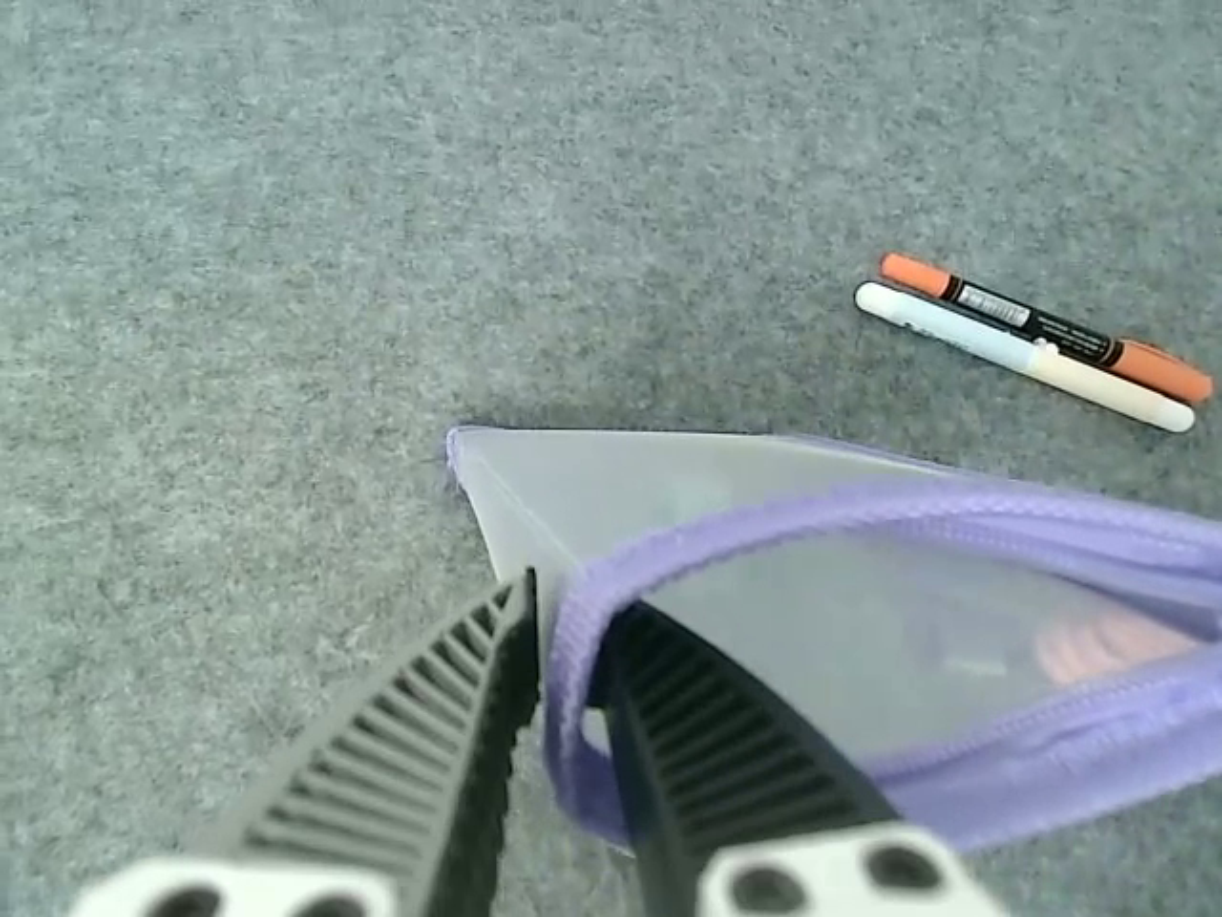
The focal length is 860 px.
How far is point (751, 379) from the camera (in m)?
0.328
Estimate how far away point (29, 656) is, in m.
0.271
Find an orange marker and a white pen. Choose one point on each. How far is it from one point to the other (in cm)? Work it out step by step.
Orange marker: pixel (1142, 363), depth ~ 34.5 cm
White pen: pixel (905, 310), depth ~ 33.7 cm
Difference across the image ~ 9.9 cm
Depth difference = 34.5 - 33.7 = 0.8 cm
Straight-line distance = sqrt(difference across the image**2 + depth difference**2) = sqrt(9.9**2 + 0.8**2) = 9.9 cm
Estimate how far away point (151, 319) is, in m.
0.302
